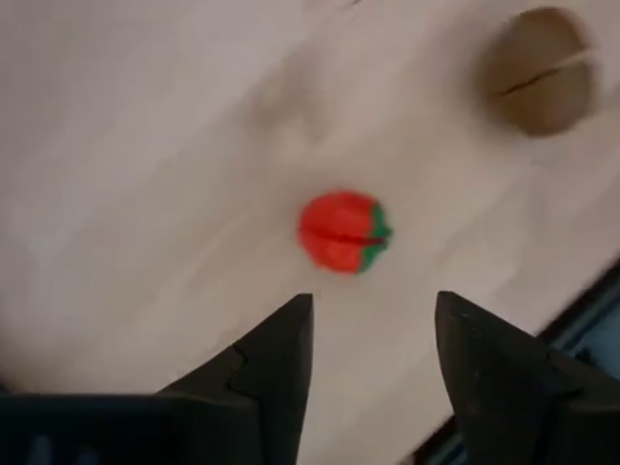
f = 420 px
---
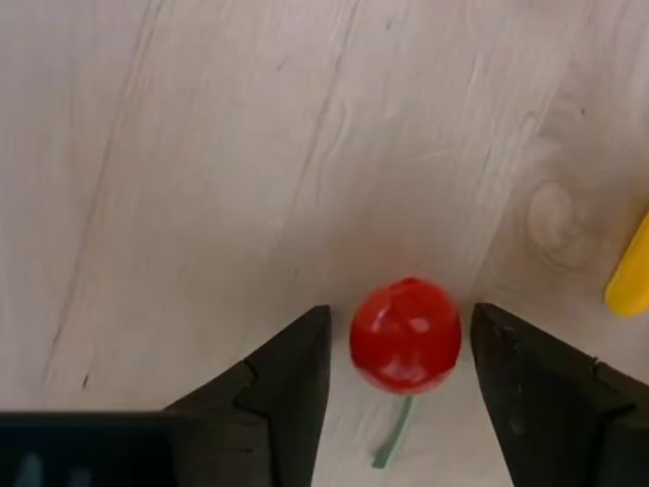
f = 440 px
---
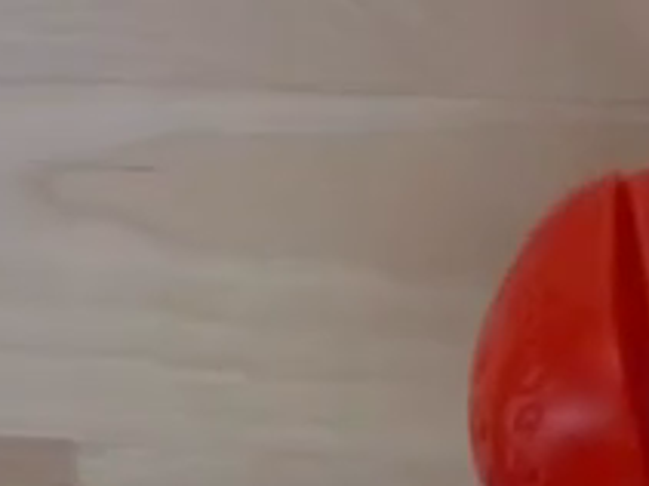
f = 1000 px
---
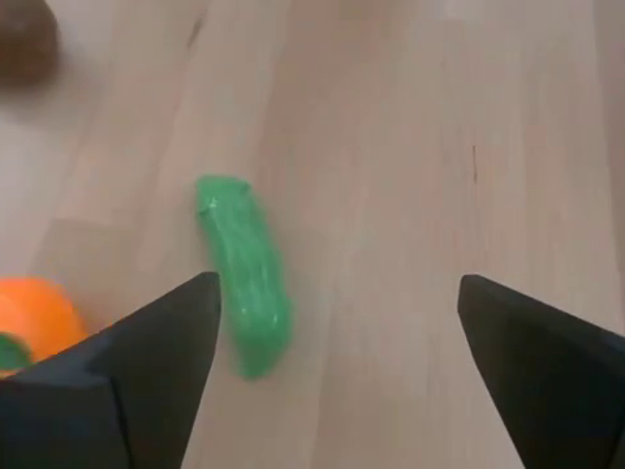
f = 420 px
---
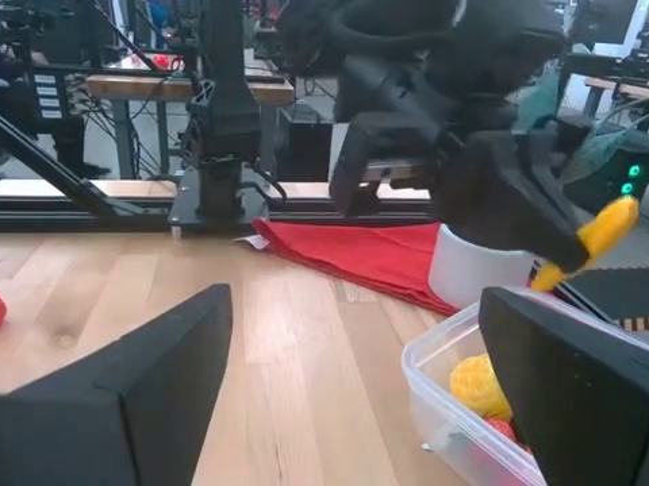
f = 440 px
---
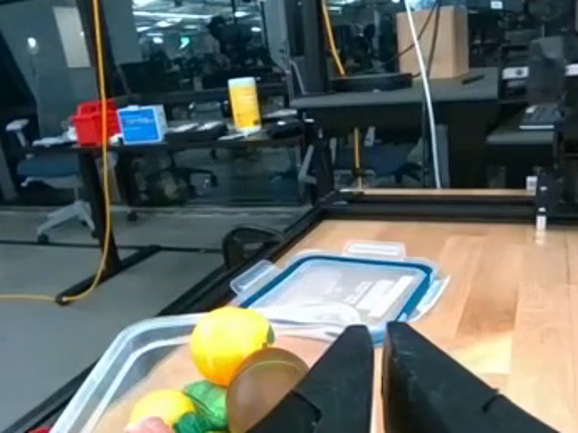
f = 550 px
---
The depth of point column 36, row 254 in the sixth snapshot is 3633 mm.
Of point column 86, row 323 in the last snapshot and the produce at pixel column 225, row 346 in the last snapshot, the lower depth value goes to the produce at pixel column 225, row 346 in the last snapshot.
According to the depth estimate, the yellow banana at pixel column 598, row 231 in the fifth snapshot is 207 mm from the camera.
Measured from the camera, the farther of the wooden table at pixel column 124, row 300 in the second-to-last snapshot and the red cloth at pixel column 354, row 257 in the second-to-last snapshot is the red cloth.
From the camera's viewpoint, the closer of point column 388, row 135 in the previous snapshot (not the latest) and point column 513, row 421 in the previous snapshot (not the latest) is point column 388, row 135 in the previous snapshot (not the latest).
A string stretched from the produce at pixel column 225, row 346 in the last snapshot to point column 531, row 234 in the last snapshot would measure 477 mm.
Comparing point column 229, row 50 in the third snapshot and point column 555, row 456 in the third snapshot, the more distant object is point column 229, row 50 in the third snapshot.
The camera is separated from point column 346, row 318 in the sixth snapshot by 500 mm.
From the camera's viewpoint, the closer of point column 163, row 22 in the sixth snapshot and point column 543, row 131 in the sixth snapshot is point column 543, row 131 in the sixth snapshot.
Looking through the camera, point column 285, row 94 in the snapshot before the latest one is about 1735 mm away.
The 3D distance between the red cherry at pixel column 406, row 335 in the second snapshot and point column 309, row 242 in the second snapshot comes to 30 mm.
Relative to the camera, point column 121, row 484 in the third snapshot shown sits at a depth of 141 mm.
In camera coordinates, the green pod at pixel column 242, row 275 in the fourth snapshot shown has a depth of 174 mm.
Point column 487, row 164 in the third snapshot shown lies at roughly 119 mm from the camera.
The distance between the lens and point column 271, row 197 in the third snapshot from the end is 214 mm.
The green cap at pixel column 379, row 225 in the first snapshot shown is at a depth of 196 mm.
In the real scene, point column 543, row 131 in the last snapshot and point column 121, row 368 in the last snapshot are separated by 862 mm, point to point.
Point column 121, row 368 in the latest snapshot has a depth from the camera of 369 mm.
